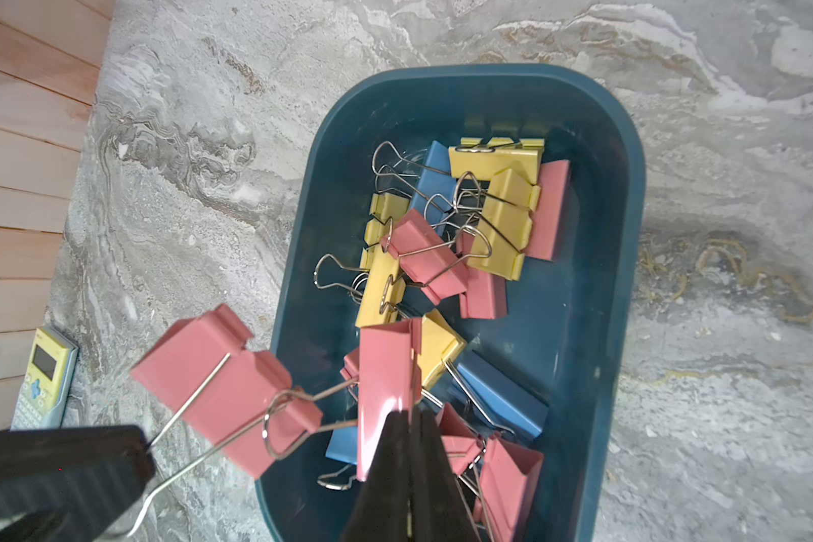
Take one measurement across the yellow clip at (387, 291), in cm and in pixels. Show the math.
Real size: about 2.4 cm
Edge pixels: (364, 285), (403, 296)
Size in pixels = sqrt((403 - 364)^2 + (296 - 285)^2) = 41 px
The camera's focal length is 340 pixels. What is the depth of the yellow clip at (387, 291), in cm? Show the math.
Distance from the camera = focal length * real size / size in pixels = 340 * 2.4 / 41 = 19.9 cm
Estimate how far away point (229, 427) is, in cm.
10.0
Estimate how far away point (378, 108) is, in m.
0.204
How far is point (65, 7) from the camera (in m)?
0.429
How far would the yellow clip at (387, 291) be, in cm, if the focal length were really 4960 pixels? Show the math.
Distance from the camera = focal length * real size / size in pixels = 4960 * 2.4 / 41 = 290.3 cm
